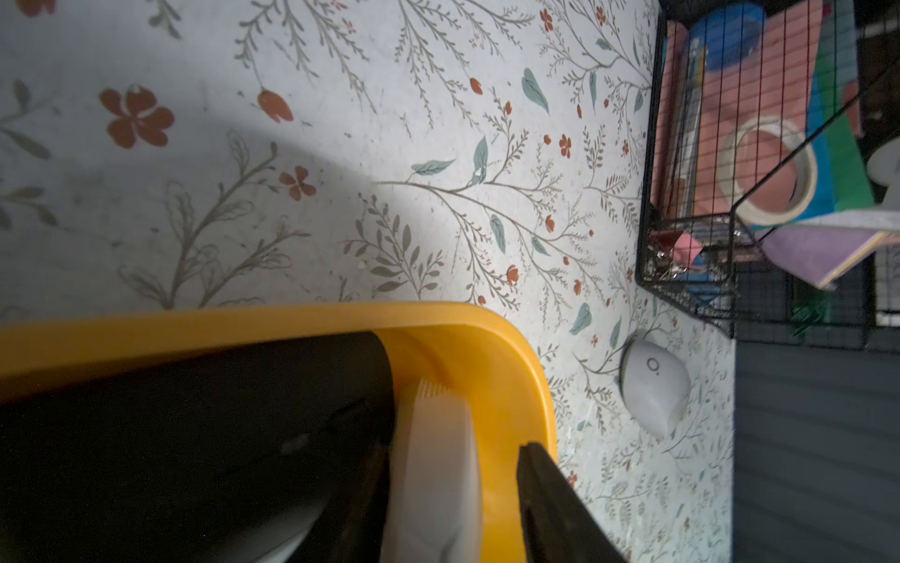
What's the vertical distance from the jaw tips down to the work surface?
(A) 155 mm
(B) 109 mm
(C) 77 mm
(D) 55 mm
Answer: D
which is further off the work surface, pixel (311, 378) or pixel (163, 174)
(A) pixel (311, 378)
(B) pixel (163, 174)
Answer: A
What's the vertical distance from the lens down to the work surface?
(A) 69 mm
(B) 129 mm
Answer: B
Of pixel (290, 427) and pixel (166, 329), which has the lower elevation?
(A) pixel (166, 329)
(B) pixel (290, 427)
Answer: B
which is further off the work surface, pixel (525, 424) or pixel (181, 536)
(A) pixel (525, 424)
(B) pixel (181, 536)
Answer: A
